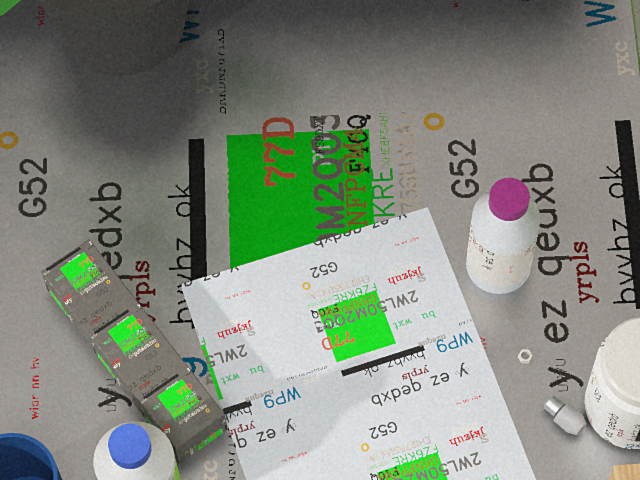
The bottle located at (502, 237) is how far from the camera in metres? Answer: 1.56m.
Depth of the box located at (134, 350) from the viewer in metres? Answer: 1.59m.
Estimate the camera's range to the plug located at (565, 415). Use metres. Answer: 1.59m.
Guess how far point (253, 218) is from the lens. Use metres. Answer: 1.68m.
Are the camera and point (15, 25) separated by more than 0.9m? Yes or no? Answer: Yes.
Estimate the camera's range to point (359, 87). Use metres. Answer: 1.73m.
Looking at this photo, what's the depth of point (173, 286) in metres? Answer: 1.66m.
